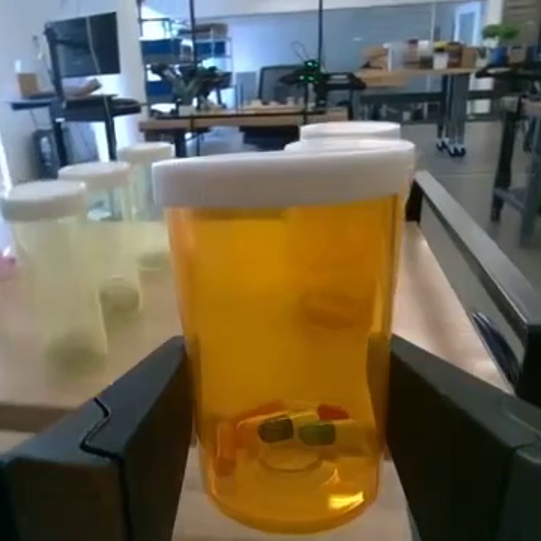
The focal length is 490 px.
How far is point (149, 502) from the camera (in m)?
0.070
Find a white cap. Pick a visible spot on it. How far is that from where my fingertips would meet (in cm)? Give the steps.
Where the fingertips would meet: at (290, 355), depth ≈ 10.9 cm
White cap: at (257, 179), depth ≈ 7.6 cm
Forward = object depth - fingertip depth = 7.6 - 10.9 = -3.3 cm
Right of the fingertips ≈ -0.8 cm
Down from the fingertips ≈ -3.3 cm
Total distance = √(forward² + right² + down²) = √((-3.3)² + (-0.8)² + (-3.3)²) = 4.7 cm
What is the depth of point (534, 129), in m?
2.982
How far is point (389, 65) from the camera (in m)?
4.372
